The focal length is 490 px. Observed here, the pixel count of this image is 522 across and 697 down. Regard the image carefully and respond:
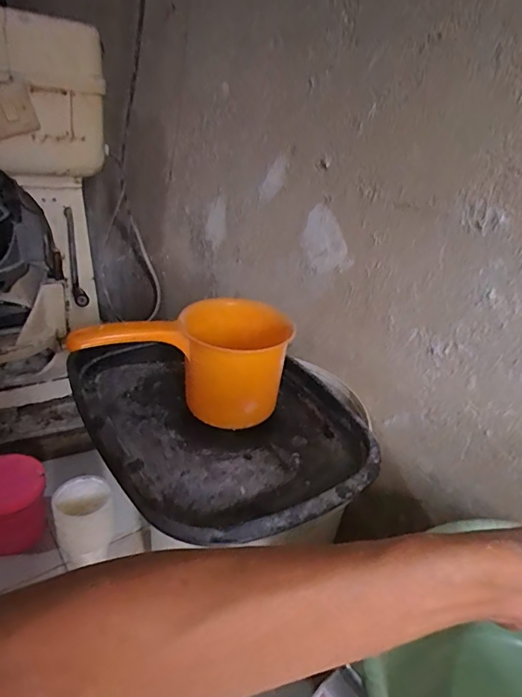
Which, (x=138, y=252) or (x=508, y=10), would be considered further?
(x=138, y=252)

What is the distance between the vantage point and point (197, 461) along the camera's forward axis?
1.797 ft

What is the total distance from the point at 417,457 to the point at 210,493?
1.028 feet

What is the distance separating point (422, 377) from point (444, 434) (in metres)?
0.079

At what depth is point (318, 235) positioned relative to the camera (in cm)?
73.5

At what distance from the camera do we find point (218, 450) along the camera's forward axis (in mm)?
567

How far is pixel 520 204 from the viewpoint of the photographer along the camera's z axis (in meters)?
0.496

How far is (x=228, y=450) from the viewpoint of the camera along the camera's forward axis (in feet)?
1.871

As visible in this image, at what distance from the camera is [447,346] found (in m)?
0.597

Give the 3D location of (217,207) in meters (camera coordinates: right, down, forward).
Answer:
(-0.084, -0.271, 0.941)

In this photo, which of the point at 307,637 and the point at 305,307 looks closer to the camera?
the point at 307,637

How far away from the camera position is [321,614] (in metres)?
0.221

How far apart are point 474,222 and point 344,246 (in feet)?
0.658

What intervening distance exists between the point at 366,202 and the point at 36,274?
848 mm

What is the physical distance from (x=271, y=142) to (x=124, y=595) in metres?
0.718

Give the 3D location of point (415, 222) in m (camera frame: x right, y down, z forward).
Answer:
(0.189, -0.153, 0.595)

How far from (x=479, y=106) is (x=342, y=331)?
33.7 centimetres

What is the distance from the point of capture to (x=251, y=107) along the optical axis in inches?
31.89

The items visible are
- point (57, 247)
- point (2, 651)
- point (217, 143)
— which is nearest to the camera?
point (2, 651)

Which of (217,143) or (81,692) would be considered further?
(217,143)

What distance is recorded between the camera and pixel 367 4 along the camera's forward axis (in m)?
0.590

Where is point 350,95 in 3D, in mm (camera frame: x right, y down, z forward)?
(117, -328, 634)

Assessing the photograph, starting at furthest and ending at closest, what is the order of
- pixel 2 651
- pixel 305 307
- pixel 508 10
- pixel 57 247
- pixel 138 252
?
pixel 138 252, pixel 57 247, pixel 305 307, pixel 508 10, pixel 2 651
